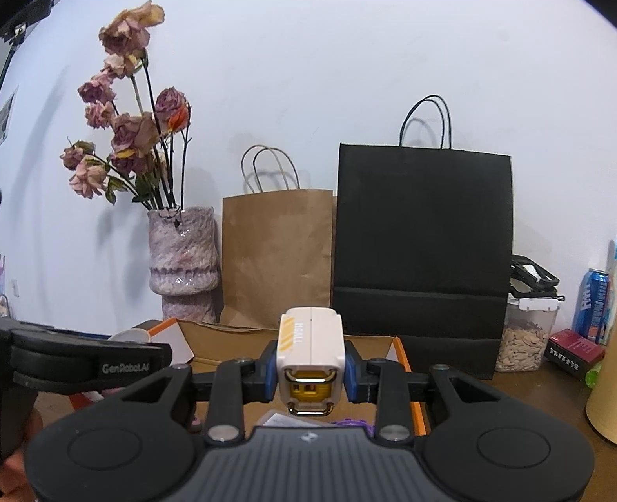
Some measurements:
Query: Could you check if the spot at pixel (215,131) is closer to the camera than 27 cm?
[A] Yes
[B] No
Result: [B]
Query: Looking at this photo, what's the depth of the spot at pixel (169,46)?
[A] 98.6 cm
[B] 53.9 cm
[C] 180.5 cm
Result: [B]
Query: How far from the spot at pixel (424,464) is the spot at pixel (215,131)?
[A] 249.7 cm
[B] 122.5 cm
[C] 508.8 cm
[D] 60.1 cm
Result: [D]
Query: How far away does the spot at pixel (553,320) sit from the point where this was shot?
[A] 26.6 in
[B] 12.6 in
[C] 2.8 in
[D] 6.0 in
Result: [B]
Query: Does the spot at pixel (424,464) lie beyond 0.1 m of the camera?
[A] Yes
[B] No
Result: [B]
